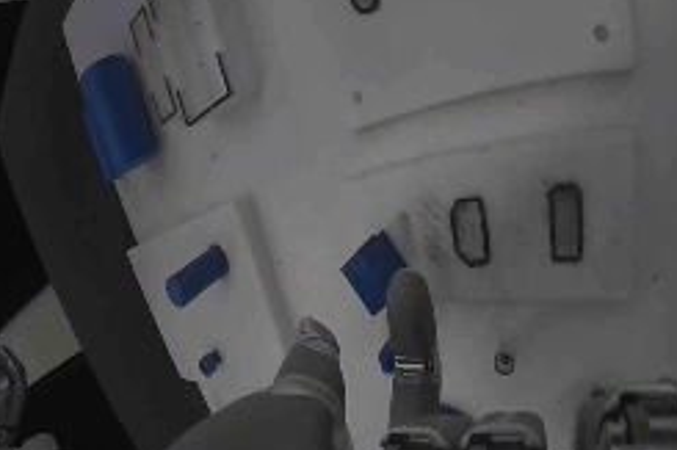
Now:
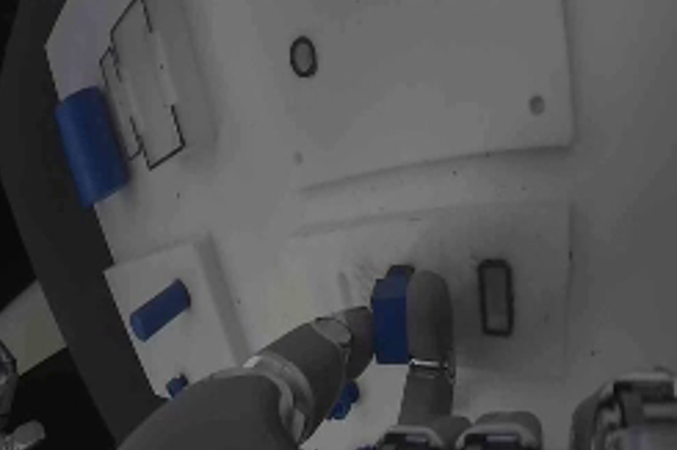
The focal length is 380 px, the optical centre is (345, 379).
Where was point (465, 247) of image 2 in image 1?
[535, 173]
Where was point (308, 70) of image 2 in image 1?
[369, 6]
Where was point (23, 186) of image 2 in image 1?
[35, 181]
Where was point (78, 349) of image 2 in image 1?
[91, 351]
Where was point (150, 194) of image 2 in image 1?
[182, 160]
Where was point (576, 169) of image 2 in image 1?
[635, 96]
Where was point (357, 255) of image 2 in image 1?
[421, 191]
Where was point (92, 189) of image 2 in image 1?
[120, 157]
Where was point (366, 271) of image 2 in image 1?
[429, 208]
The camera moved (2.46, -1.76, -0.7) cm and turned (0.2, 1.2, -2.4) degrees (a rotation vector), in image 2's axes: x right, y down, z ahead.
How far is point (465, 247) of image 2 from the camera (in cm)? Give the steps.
Match in image 1: (535, 173)
Lens distortion: too large to triangulate
Depth by eye ≈ 12.3 cm
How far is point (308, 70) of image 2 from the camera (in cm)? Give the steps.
Match in image 1: (369, 6)
Lens distortion: too large to triangulate
Depth by eye ≈ 12.0 cm
